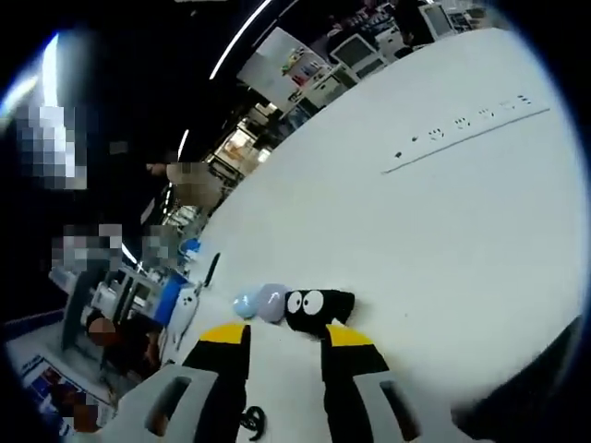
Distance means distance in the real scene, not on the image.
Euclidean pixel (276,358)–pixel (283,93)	5437 millimetres.
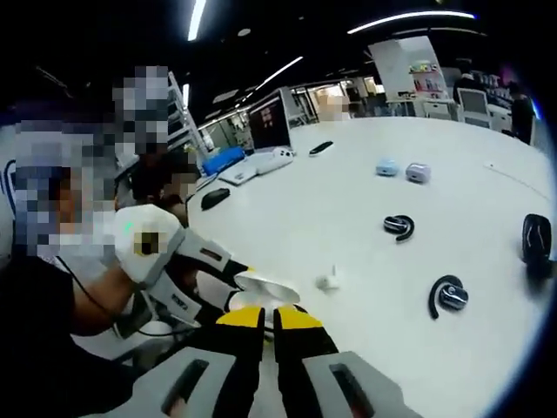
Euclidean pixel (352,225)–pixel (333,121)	1218 millimetres.
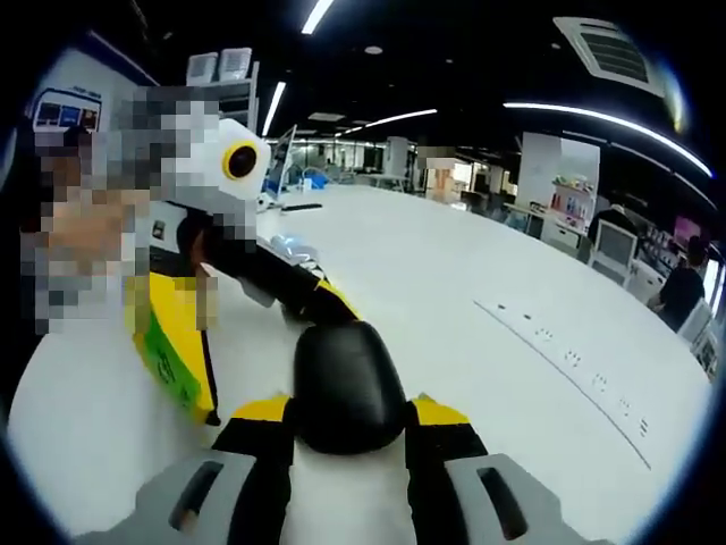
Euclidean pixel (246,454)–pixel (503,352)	199 millimetres.
